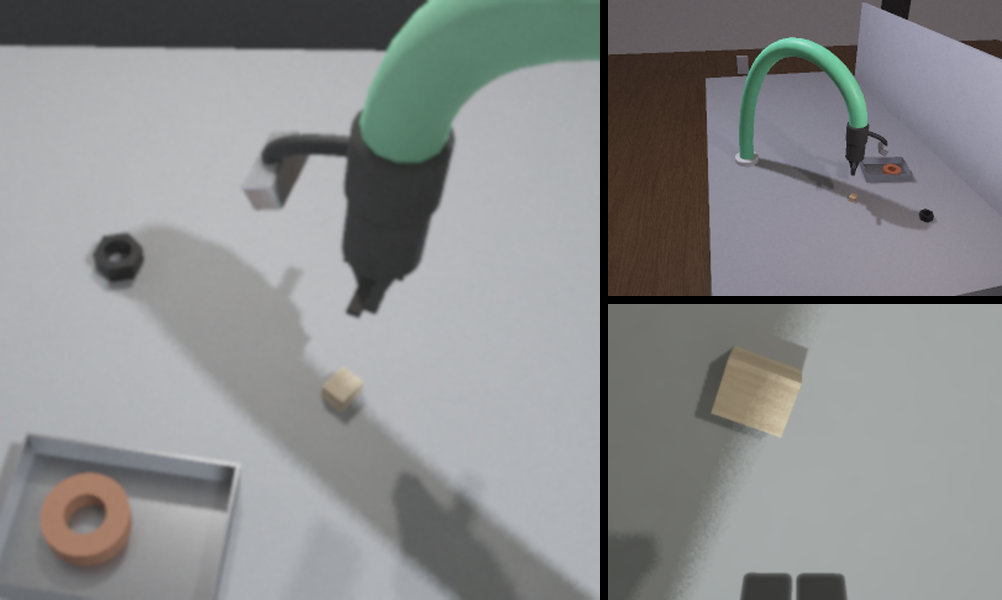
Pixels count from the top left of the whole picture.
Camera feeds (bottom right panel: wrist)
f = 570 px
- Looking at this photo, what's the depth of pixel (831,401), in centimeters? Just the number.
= 22.1
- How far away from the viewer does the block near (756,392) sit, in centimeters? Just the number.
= 20.3
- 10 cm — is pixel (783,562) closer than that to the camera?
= nope
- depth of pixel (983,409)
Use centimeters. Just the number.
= 22.2
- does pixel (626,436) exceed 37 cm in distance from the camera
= nope
